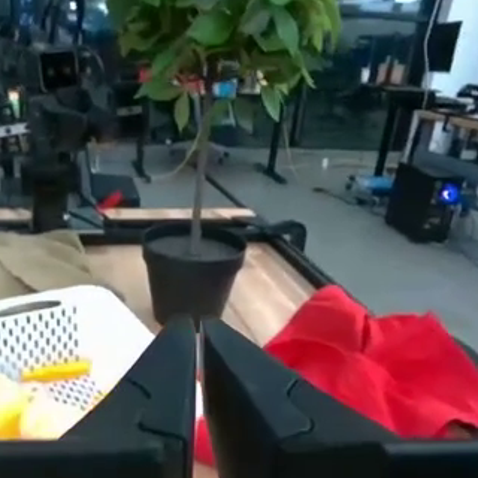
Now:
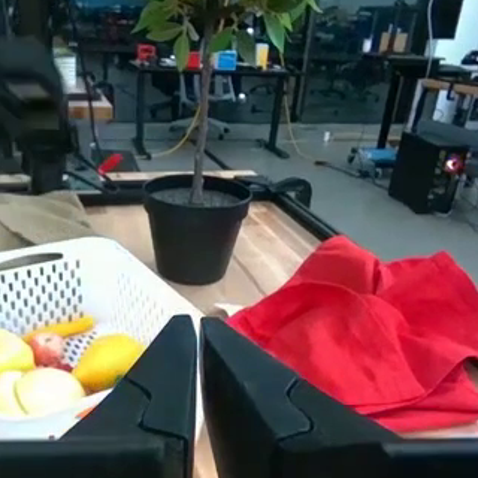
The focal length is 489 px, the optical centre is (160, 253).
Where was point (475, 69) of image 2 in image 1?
[470, 102]
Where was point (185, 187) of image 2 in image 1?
[183, 236]
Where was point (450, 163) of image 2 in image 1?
[445, 194]
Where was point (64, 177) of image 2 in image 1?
[66, 216]
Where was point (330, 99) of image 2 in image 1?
[329, 124]
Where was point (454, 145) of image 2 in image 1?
[450, 176]
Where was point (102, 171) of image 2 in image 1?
[102, 209]
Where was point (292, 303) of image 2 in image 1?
[283, 358]
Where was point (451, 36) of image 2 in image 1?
[447, 69]
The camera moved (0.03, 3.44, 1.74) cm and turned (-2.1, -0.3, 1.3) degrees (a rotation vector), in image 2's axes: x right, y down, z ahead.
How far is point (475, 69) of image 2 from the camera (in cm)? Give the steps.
Same point in image 1: (470, 102)
Lens distortion: small
With the camera's turn undone = (470, 102) rotated by (2.1, 0.3, -1.3) degrees = (474, 74)
Parallax in y = 74 − 69 = 5 px, too small to triangulate
Depth by eye ≈ 394.2 cm
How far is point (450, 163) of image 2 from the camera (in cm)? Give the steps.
Same point in image 1: (445, 194)
Lens distortion: small
With the camera's turn undone = (445, 194) rotated by (2.1, 0.3, -1.3) degrees = (448, 169)
Parallax in y = 169 − 163 = 6 px, too small to triangulate
Depth by eye ≈ 332.5 cm
